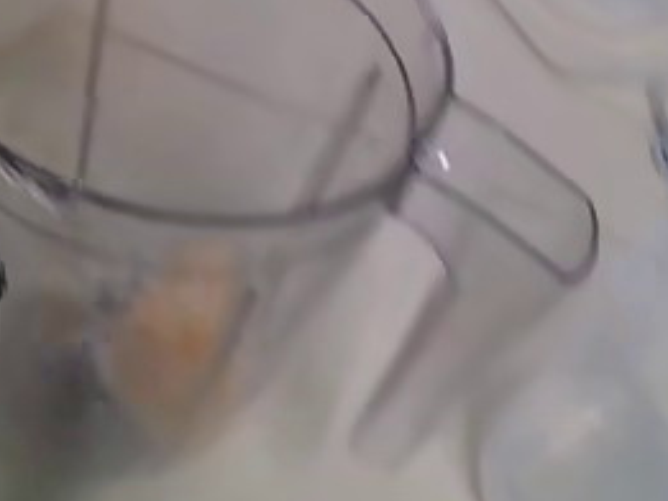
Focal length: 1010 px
Pixel x=597, y=62 vs pixel x=241, y=486, which is nearer the lens?
Pixel x=241, y=486
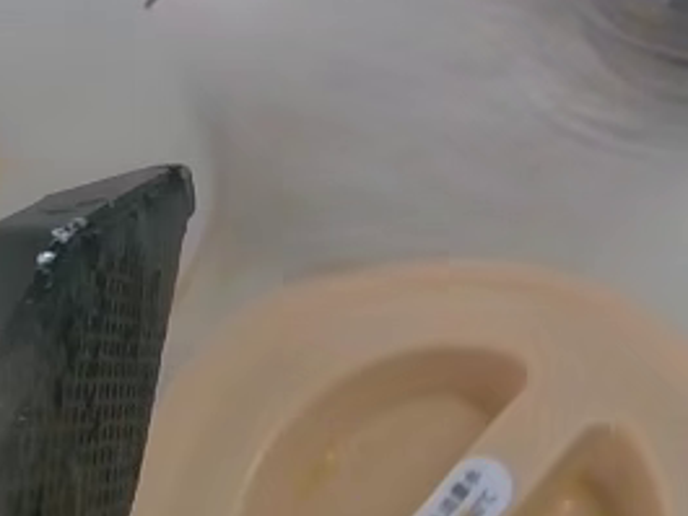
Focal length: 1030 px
Pixel x=99, y=429 vs pixel x=541, y=312, which is nearer the lens?
Pixel x=99, y=429
